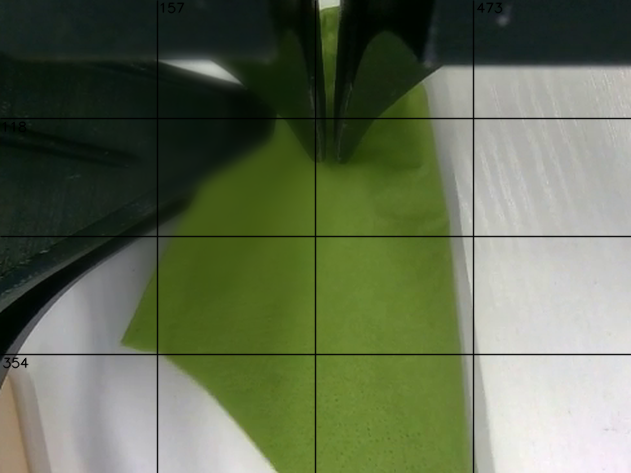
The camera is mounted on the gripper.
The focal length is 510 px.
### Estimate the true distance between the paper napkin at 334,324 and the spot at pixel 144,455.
0.101 metres

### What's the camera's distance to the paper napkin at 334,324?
0.154 metres

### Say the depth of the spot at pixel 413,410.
0.150 metres

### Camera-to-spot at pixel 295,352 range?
0.160 metres

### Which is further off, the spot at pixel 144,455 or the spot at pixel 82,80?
The spot at pixel 144,455

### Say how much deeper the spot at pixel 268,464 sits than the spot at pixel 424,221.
0.033 metres

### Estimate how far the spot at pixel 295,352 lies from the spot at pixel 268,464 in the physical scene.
0.049 metres

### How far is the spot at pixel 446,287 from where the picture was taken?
0.149 metres

